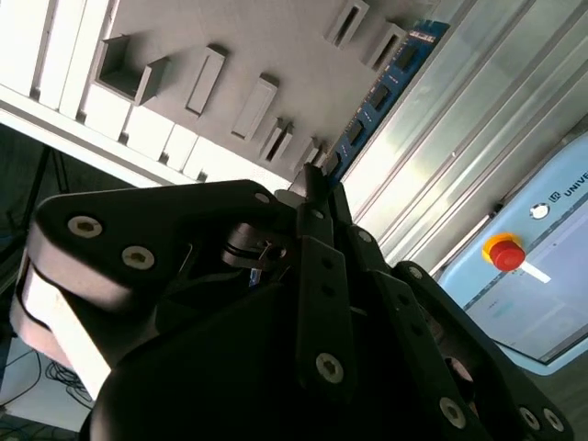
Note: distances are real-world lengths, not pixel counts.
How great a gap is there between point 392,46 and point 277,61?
0.091m

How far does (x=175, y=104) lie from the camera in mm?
314

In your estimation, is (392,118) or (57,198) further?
(392,118)

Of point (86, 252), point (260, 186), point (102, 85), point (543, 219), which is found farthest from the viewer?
point (543, 219)

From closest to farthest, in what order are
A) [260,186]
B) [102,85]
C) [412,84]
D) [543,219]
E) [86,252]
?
[86,252] → [260,186] → [102,85] → [412,84] → [543,219]

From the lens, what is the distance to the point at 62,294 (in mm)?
72

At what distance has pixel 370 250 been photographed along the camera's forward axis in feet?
0.413

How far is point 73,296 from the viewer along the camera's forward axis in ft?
0.237

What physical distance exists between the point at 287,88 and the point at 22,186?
4.220 ft

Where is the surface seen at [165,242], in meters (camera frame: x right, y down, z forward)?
(-0.028, 0.005, 0.081)

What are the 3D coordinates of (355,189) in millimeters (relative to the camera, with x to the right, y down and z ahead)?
(62, -28, 363)

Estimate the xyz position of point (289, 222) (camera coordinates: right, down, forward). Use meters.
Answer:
(-0.001, 0.002, 0.122)

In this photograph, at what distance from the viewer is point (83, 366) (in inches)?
2.78

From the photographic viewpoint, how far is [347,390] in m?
0.065

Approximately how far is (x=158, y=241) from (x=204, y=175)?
0.939 ft

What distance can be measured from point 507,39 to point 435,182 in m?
0.133

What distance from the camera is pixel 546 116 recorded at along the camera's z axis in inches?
12.79

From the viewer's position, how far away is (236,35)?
28.5cm

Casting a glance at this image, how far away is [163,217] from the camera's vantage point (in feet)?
0.289

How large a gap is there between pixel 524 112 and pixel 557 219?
0.108m

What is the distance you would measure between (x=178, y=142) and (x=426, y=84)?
8.96 inches

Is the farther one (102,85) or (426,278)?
(102,85)

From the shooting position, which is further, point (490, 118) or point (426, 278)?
point (490, 118)
